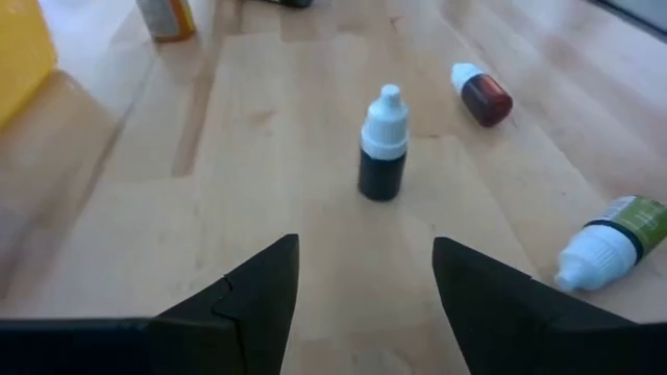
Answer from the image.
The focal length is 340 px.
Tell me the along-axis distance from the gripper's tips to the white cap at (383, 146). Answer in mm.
25 millimeters from the fingertips.

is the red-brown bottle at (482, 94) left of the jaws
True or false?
False.

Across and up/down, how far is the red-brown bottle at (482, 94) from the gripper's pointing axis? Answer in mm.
The gripper should go 64 millimeters right and 43 millimeters up.

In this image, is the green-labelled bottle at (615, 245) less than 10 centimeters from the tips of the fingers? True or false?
True.

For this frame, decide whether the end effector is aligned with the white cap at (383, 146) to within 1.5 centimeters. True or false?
False.

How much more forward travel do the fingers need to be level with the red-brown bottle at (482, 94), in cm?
8.1 centimeters ahead.

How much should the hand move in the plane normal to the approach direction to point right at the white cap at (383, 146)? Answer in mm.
Aligning the claw with the white cap at (383, 146) in the tool frame takes 7 millimeters right and 28 millimeters up.

